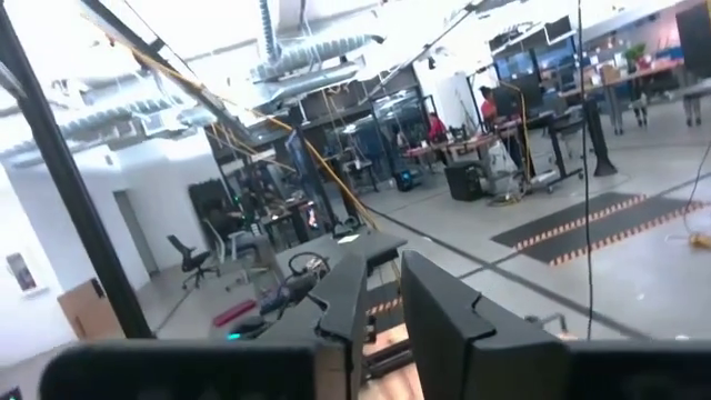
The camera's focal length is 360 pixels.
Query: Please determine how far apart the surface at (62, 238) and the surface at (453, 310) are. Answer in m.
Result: 6.43 meters
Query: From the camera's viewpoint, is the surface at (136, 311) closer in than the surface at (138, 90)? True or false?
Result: true
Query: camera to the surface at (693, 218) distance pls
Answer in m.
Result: 2.80 meters
